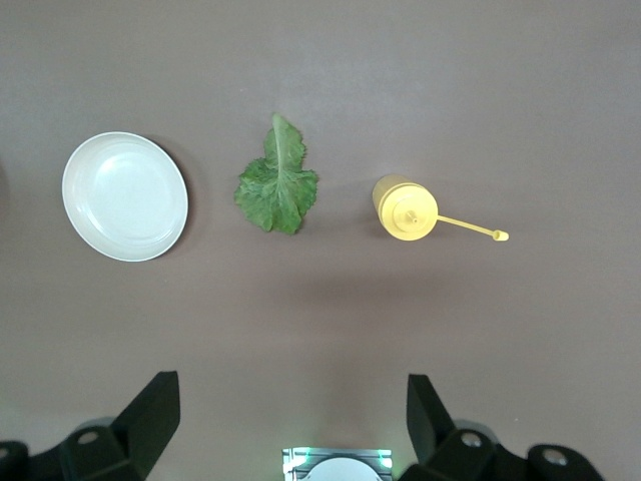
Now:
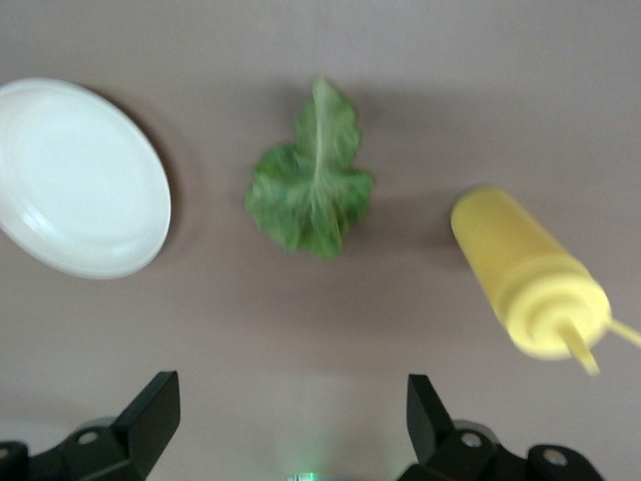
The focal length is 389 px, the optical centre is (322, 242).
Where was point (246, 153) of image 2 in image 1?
[236, 168]
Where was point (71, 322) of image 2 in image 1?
[112, 309]
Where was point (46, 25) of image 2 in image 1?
[118, 103]
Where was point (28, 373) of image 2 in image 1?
[75, 360]
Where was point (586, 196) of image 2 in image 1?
[457, 175]
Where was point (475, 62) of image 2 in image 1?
[367, 99]
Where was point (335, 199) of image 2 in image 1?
[293, 190]
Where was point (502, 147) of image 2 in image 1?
[395, 148]
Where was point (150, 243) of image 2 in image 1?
[173, 233]
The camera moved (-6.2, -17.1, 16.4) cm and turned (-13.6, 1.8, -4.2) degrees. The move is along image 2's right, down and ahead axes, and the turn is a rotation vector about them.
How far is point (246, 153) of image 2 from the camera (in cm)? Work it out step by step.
In image 1: (236, 168)
Lens distortion: small
Corrected for the turn = (236, 168) rotated by (13.6, -1.8, 4.2) degrees = (225, 57)
Parallax in y = 57 − 153 = -96 px
Pixels from centre = 57 − 242 = -185 px
Depth = (focal length × move down − pixels from centre × move ahead) ÷ parallax = (389 × (-17.1) − (-185) × 16.4) ÷ (-96) = (-6651.9 − (-3034)) ÷ (-96) = -3617.9 ÷ (-96) = 37.7 cm
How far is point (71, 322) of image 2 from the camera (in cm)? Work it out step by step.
In image 1: (112, 309)
Lens distortion: small
Corrected for the turn = (112, 309) rotated by (13.6, -1.8, 4.2) degrees = (97, 200)
Parallax in y = 200 − 322 = -122 px
Pixels from centre = 200 − 242 = -42 px
Depth = (focal length × move down − pixels from centre × move ahead) ÷ parallax = (389 × (-17.1) − (-42) × 16.4) ÷ (-122) = (-6651.9 − (-688.8)) ÷ (-122) = -5963.1 ÷ (-122) = 48.9 cm
